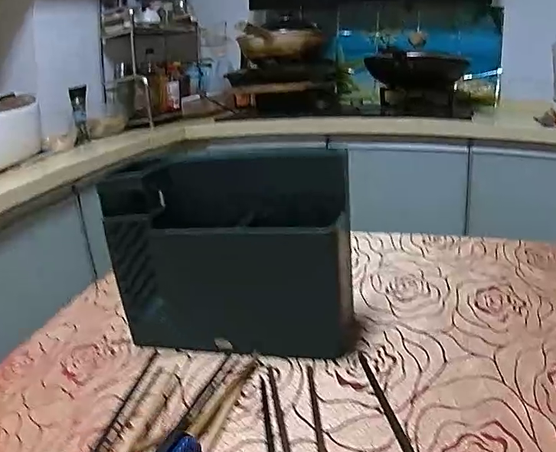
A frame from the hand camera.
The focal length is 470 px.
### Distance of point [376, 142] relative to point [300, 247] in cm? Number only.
88.6

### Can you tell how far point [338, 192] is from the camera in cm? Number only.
37.1

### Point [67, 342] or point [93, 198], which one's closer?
point [67, 342]

